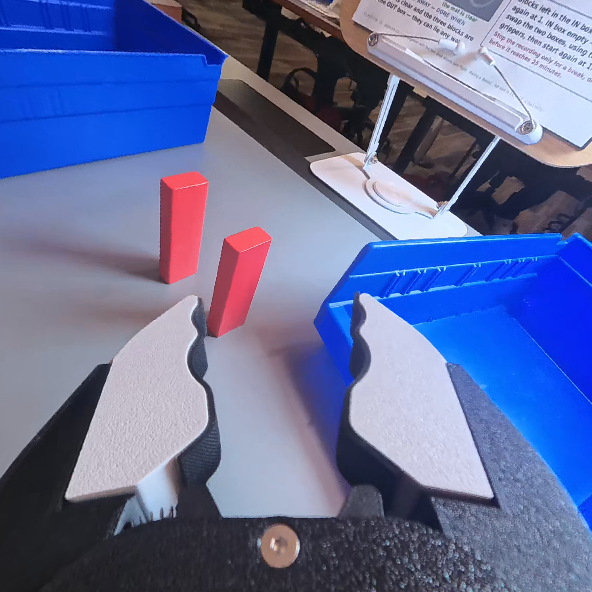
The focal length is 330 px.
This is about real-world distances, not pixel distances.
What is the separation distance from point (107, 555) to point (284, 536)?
0.087ft

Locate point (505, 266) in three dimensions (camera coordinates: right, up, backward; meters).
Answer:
(0.201, 0.027, -0.326)

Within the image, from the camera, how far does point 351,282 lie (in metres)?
0.235

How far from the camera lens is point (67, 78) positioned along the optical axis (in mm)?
276

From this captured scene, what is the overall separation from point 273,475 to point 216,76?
41.9 cm

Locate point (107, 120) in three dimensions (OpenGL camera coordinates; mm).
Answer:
(-187, 172, -327)

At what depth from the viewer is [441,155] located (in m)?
3.132

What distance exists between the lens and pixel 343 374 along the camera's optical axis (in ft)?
0.764

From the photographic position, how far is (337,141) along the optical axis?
59.9 cm

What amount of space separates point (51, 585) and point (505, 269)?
0.383m

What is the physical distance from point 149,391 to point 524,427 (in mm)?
333

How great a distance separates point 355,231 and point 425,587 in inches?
15.78

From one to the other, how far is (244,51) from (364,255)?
4.042 meters

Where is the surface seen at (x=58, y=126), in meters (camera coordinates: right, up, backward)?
(-0.215, 0.153, -0.296)

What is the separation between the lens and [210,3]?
4221 mm

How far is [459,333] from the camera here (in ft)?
1.137

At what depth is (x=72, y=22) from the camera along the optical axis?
417 millimetres

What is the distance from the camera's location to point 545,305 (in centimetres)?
37.1
